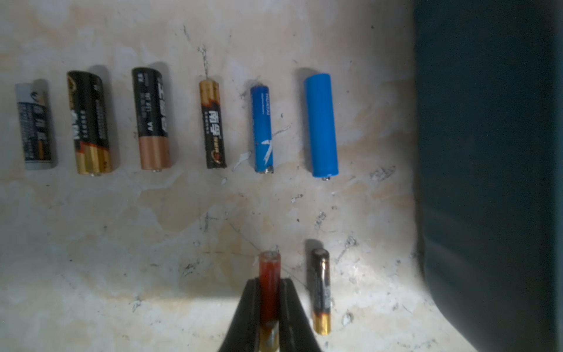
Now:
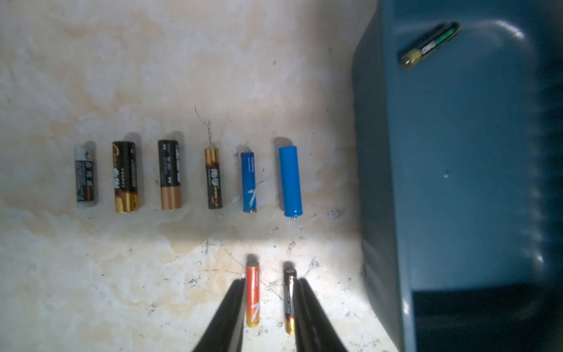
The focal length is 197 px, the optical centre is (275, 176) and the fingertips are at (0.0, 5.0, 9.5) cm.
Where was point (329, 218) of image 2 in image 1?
[373, 181]
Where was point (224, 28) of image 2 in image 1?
out of view
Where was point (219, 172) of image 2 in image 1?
[220, 117]
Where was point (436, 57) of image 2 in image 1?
out of view
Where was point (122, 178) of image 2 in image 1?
[83, 125]
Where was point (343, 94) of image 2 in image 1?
[395, 4]
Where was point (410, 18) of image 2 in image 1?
out of view
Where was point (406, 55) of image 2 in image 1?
out of view
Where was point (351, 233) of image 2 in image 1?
[402, 201]
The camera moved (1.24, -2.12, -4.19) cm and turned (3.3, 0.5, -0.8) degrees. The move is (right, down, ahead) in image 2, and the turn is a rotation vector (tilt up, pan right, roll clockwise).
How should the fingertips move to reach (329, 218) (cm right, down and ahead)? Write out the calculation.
Same point in image 1: (373, 181)
Lens distortion: small
Without the rotation = (373, 181) rotated by (-3.3, -0.5, 0.8) degrees = (371, 194)
Disparity in x = 371 - 329 = 42 px
Pixels from centre = 371 - 275 = 96 px
Depth = (focal length * move right - pixels from centre * move ahead) / disparity = (197 * 1.24 - 96 * (-4.19)) / 42 = (244.28 - (-402.24)) / 42 = 646.52 / 42 = 15.4 cm
Right of the camera: about 4.3 cm
Down from the camera: about 3.1 cm
From the fingertips = (right, down, depth) - fingertips = (4.3, 3.1, 15.4) - (0.0, 5.0, 9.5) = (4.3, -1.9, 5.9) cm
Is that point where the fingertips would close? no
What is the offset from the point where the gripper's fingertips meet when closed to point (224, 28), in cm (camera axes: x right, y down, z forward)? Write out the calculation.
Same point in image 1: out of view, so can't triangulate
Estimated depth: about 15.5 cm
Right of the camera: about -4.0 cm
Down from the camera: about -10.9 cm
From the fingertips = (right, down, depth) - fingertips = (-4.0, -10.9, 15.5) - (0.0, 5.0, 9.5) = (-4.0, -15.9, 6.0) cm
Is that point where the fingertips would close? no
